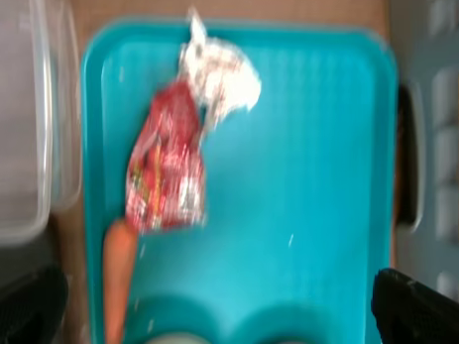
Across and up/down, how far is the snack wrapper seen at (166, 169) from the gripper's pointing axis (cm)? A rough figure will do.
left: 5 cm, down: 6 cm
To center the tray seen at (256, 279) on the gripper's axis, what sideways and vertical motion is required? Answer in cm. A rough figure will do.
right: 4 cm, down: 18 cm
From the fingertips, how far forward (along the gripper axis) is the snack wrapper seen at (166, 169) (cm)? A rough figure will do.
approx. 19 cm
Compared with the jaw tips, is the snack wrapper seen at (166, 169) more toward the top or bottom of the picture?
top
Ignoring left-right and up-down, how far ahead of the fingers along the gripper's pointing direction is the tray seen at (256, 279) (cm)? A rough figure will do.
approx. 18 cm
